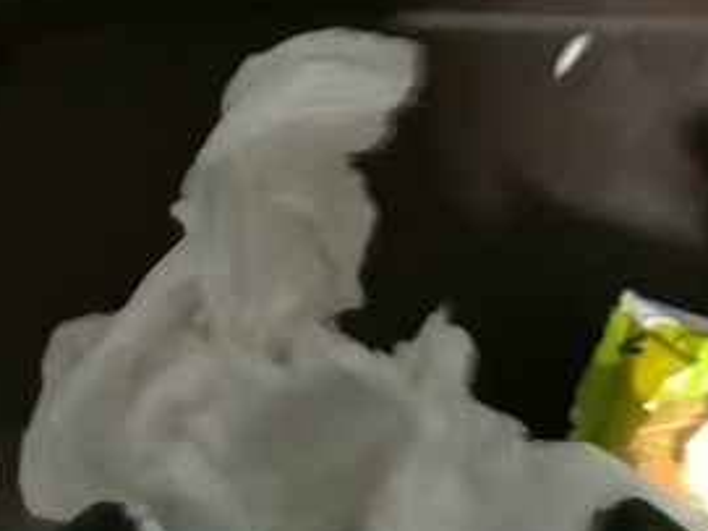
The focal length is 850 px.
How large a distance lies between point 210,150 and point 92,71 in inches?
1.27

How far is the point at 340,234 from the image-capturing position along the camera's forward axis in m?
0.099

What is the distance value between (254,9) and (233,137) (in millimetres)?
33

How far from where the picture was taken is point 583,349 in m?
0.129

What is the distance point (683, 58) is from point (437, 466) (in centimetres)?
7.7

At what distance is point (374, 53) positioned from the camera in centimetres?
9.7

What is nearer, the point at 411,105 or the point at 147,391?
the point at 147,391

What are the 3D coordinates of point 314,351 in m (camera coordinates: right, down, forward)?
(-0.004, 0.009, 0.093)

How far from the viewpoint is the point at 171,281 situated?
96 millimetres

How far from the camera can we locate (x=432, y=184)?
0.405 ft

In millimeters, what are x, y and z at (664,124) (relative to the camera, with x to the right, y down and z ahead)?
(48, -22, 130)

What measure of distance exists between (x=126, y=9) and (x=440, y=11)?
44mm

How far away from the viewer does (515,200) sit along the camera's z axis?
12.6 centimetres

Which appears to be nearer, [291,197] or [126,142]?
[291,197]

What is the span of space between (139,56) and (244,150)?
0.033 meters

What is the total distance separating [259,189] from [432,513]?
3.9 cm

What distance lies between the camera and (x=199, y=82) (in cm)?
11.7

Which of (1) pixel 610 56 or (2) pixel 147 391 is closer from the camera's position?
(2) pixel 147 391

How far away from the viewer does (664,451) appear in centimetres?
11.1

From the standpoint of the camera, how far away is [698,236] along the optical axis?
0.132 metres

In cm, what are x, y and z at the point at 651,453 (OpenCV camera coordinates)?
(3.9, 2.4, 11.0)
